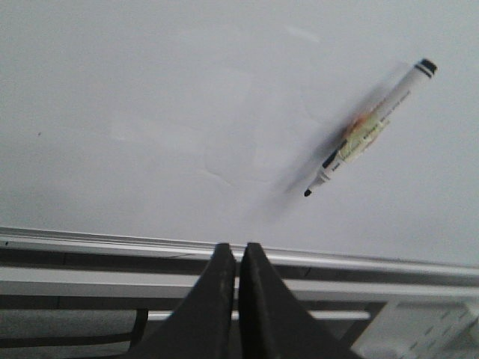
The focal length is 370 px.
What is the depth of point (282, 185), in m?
0.317
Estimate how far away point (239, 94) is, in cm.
26.1
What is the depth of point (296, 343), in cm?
6.5
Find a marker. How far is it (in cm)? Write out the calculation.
Position in the image: (361, 134)
Endpoints: (305, 196), (428, 60)
Size in pixels = √((428 − 305)² + (196 − 60)²) = 183 px
True size ≈ 13.7 cm
Depth = focal length × true size ÷ size in pixels = 370 × 13.7 ÷ 183 = 27.7 cm
